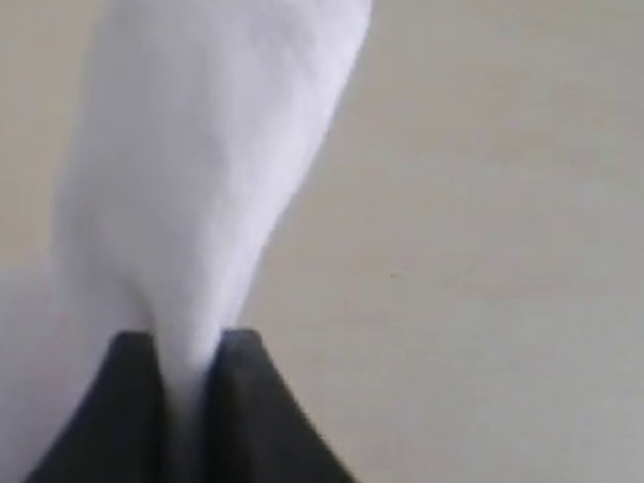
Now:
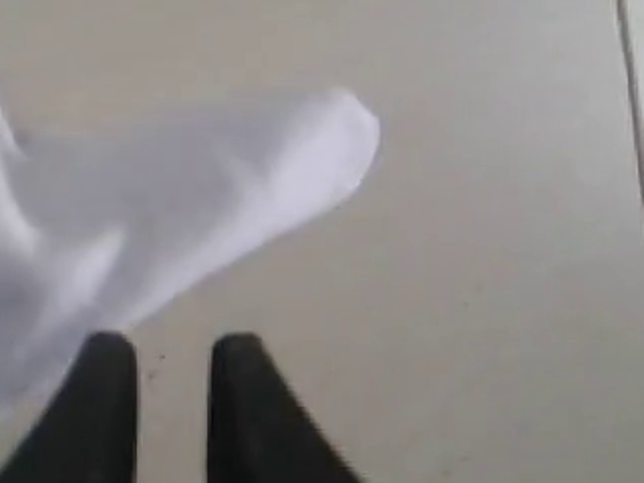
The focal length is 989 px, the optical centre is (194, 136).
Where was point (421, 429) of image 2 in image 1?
out of view
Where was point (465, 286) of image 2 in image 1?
out of view
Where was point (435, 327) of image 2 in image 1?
out of view
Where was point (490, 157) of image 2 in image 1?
out of view
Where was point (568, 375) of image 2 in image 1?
out of view
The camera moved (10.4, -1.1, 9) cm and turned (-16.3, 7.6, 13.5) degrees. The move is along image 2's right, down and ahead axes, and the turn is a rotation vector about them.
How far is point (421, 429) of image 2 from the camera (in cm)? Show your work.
Match in image 1: out of view, so can't triangulate
Estimated depth ≈ 28.9 cm
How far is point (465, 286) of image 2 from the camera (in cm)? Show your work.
Match in image 1: out of view, so can't triangulate
Estimated depth ≈ 29.7 cm
